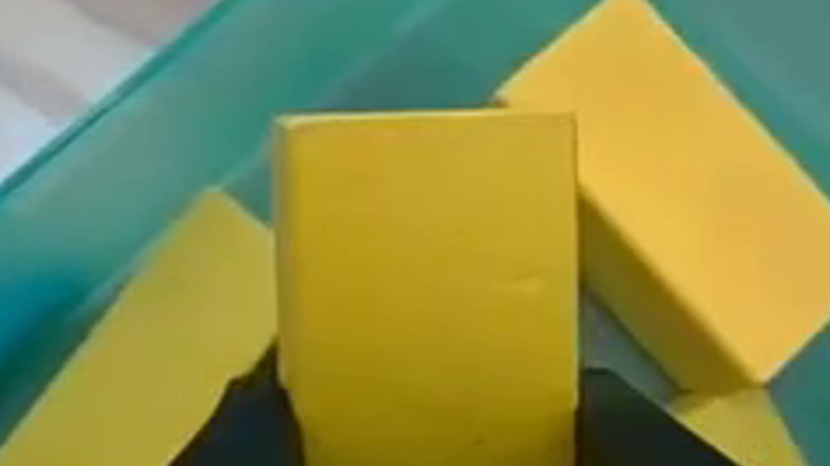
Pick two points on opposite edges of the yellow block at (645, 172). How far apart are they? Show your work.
Physical span ≈ 5.9 cm
Edge pixels: (540, 56), (801, 344)
Span in pixels = √((801 − 540)² + (344 − 56)²) = 389 px
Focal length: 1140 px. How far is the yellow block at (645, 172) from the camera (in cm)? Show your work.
Distance = focal length × physical span ÷ span in pixels = 1140 × 5.9 ÷ 389 = 17.3 cm
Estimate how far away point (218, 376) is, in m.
0.18
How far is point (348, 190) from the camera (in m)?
0.09
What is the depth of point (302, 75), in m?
0.20
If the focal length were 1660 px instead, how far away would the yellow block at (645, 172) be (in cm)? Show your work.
Distance = focal length × physical span ÷ span in pixels = 1660 × 5.9 ÷ 389 = 25.2 cm
